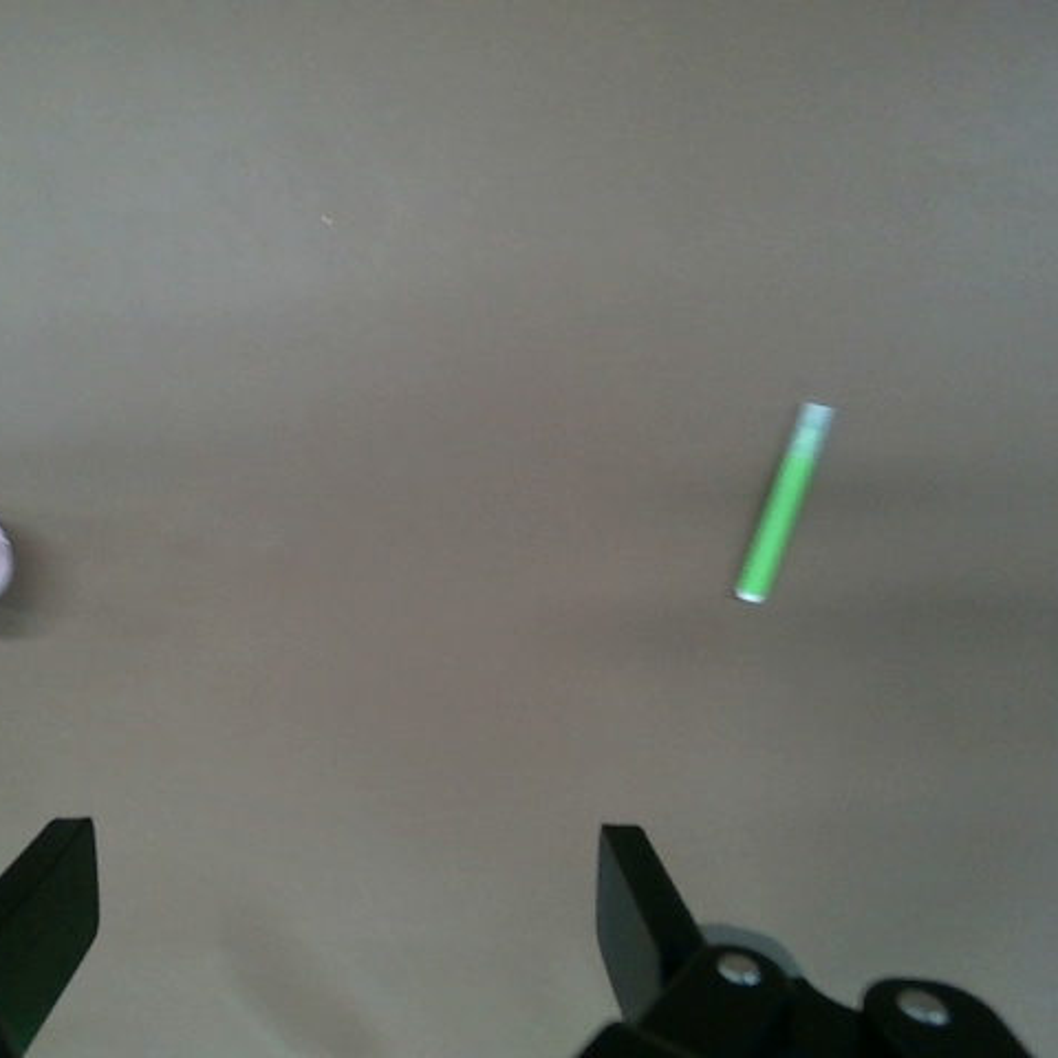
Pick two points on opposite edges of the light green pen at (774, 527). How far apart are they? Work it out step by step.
Real size ≈ 13.1 cm
Opposite edges: (748, 600), (820, 405)
Size in pixels = √((820 - 748)² + (600 - 405)²) = 208 px
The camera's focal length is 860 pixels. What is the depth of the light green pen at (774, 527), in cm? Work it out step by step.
Distance = focal length · real size / size in pixels = 860 · 13.1 / 208 = 54.2 cm
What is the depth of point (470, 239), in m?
0.535
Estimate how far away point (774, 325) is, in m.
0.521
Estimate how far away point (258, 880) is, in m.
0.684
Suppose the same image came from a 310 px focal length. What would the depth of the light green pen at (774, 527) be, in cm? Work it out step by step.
Distance = focal length · real size / size in pixels = 310 · 13.1 / 208 = 19.5 cm
